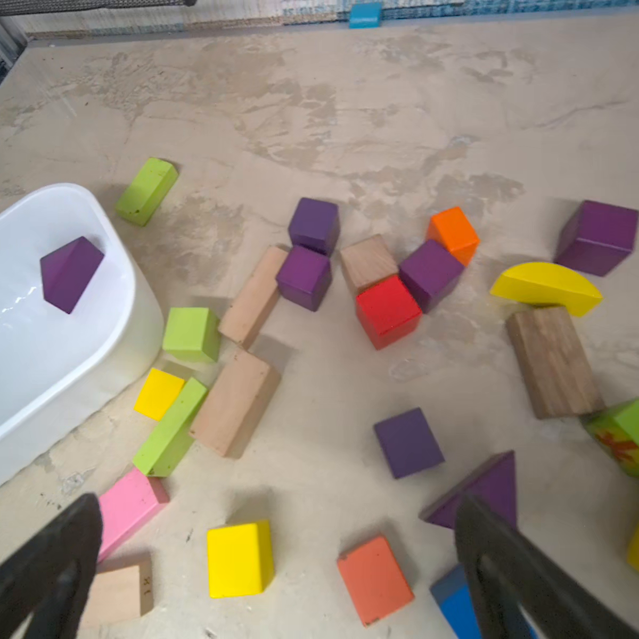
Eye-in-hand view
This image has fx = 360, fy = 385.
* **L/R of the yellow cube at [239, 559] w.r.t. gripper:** left
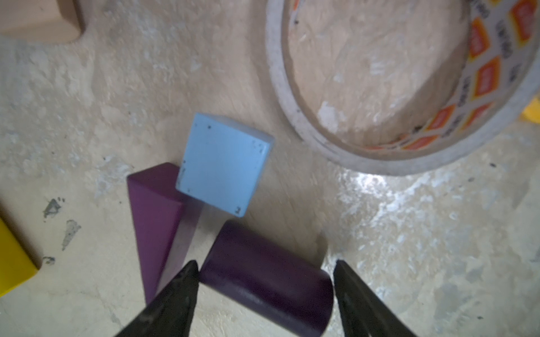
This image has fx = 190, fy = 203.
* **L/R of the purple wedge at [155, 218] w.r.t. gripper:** left
